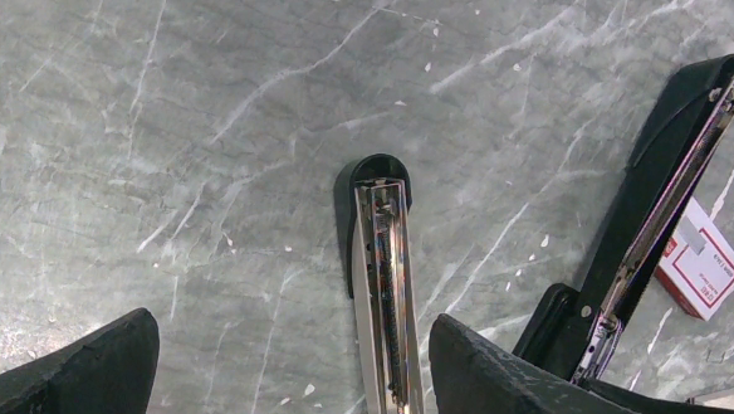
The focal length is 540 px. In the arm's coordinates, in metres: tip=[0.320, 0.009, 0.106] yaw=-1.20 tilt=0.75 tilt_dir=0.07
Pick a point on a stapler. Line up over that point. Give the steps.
Stapler: pixel (662, 201)
Where the gripper would land: (242, 254)
Error right in the image ≈ 0.202 m
Error up in the image ≈ 0.025 m
Image right, in the arm's axes = (cos(yaw), sin(yaw)) = (cos(-1.20), sin(-1.20)) = (0.362, -0.932)
Image up, in the arm's axes = (-sin(yaw), cos(yaw)) = (0.932, 0.362)
Move = error right * image right + error up * image up = 0.202 * (0.362, -0.932) + 0.025 * (0.932, 0.362) = (0.096, -0.179) m
Target = tip + move = (0.320, 0.009) + (0.096, -0.179) = (0.416, -0.170) m
Length of the move = sqrt(0.096^2 + (-0.179)^2) = 0.203 m
Already lined up (within 0.02 m)? 0.203 >= 0.02, so no
